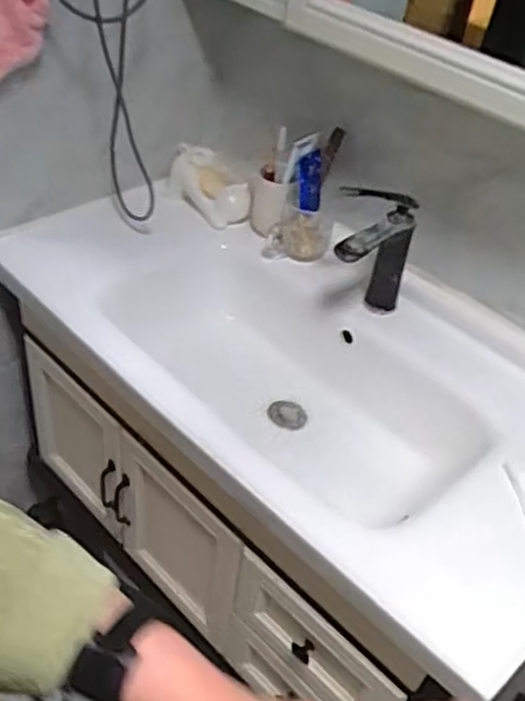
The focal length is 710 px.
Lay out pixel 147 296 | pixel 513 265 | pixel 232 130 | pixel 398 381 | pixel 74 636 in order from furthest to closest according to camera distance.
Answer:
pixel 232 130 > pixel 147 296 > pixel 398 381 > pixel 513 265 > pixel 74 636

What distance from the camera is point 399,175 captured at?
1140 mm

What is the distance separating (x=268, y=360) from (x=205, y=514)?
342mm

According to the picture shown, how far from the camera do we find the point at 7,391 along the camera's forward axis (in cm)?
125.1

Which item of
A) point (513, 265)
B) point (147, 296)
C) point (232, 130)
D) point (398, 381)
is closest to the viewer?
point (513, 265)

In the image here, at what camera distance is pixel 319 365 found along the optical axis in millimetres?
1162

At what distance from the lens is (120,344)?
1046mm

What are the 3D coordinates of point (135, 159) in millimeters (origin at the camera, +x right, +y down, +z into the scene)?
(-201, -299, 1157)

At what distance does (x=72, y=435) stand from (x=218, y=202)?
18.28 inches

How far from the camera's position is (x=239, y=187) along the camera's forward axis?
1227 millimetres

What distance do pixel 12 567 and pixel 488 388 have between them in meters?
0.814

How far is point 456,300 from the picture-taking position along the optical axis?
1.057m

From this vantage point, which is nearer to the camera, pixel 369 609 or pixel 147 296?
pixel 369 609

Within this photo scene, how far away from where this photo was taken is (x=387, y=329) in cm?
110.8

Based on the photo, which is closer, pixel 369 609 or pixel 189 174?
pixel 369 609

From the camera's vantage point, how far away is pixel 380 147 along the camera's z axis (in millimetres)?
1114

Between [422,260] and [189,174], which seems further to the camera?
[189,174]

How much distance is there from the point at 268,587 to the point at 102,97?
72.6 centimetres

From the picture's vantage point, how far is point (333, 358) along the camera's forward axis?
1147 millimetres

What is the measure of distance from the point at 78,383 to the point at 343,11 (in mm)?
604

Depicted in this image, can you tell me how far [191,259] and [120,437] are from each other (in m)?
0.345

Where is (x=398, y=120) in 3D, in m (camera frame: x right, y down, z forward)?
(0.189, -0.318, 1.054)

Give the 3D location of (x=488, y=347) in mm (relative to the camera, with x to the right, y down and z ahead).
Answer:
(323, -2, 1052)
